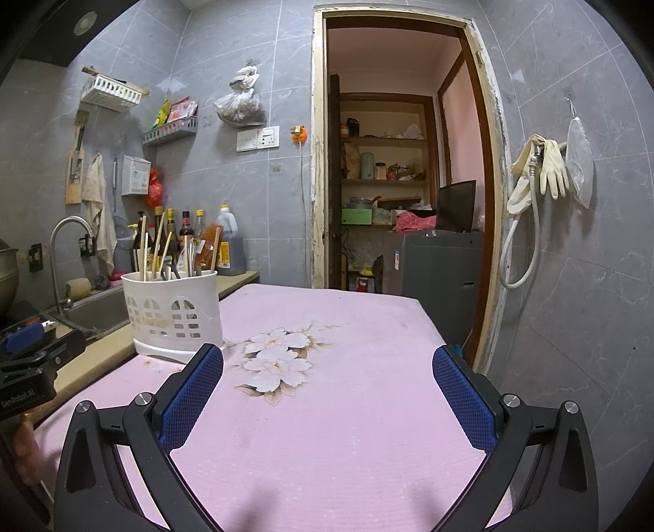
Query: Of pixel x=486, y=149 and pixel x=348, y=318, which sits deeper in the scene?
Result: Looks like pixel x=486, y=149.
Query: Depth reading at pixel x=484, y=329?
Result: Estimated at 88.5 centimeters.
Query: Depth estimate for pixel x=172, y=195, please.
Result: The camera is 92.5 centimeters from pixel x=172, y=195.
